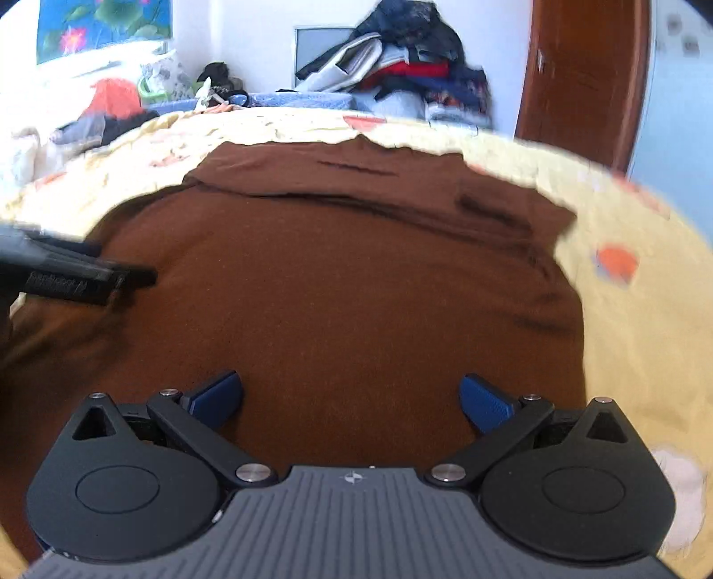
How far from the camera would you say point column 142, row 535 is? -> 1.3 in.
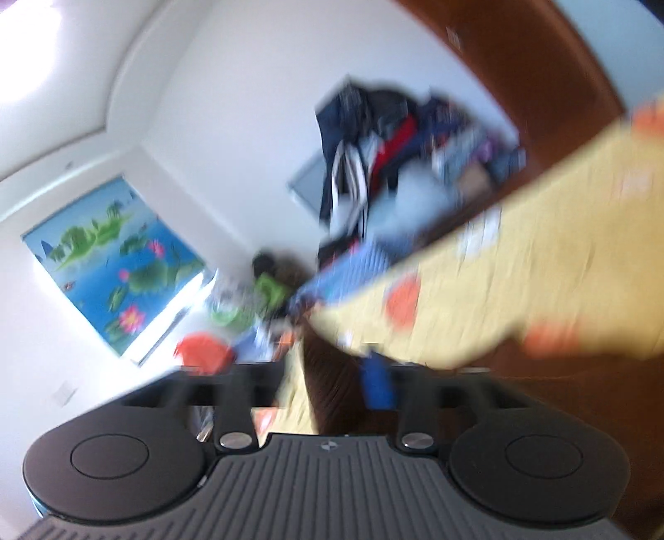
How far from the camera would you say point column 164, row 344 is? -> 85.9 in.
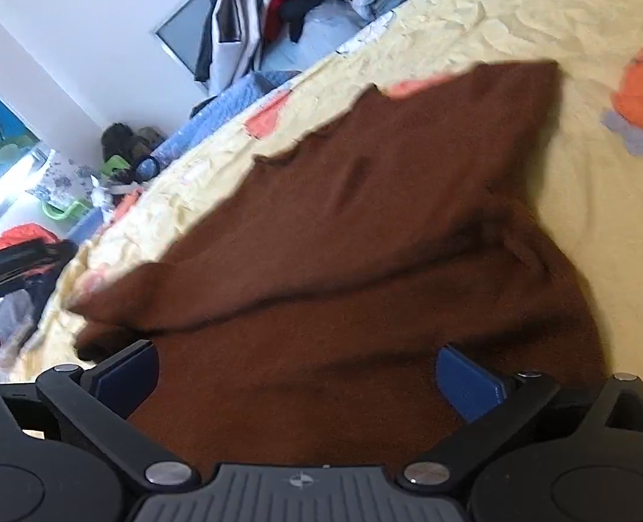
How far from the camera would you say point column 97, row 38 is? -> 93.2 in.
